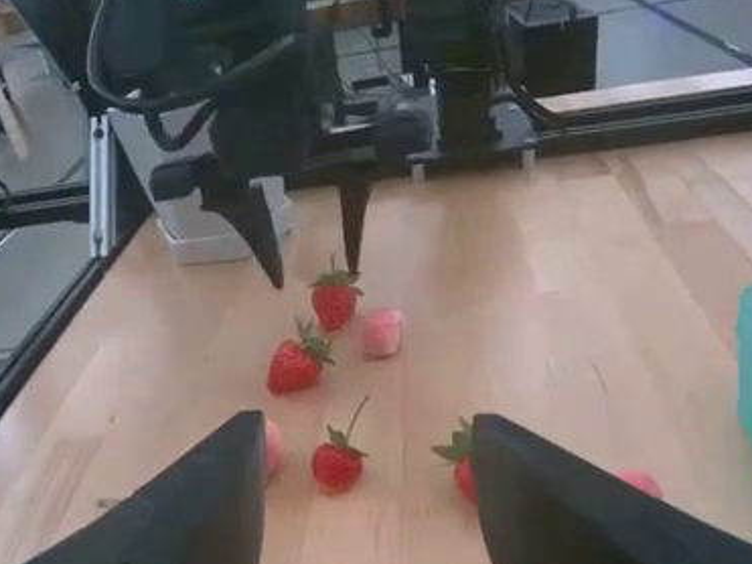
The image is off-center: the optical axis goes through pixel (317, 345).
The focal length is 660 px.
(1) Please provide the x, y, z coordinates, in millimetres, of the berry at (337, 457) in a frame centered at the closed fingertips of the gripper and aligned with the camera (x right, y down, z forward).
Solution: (1, 42, 236)
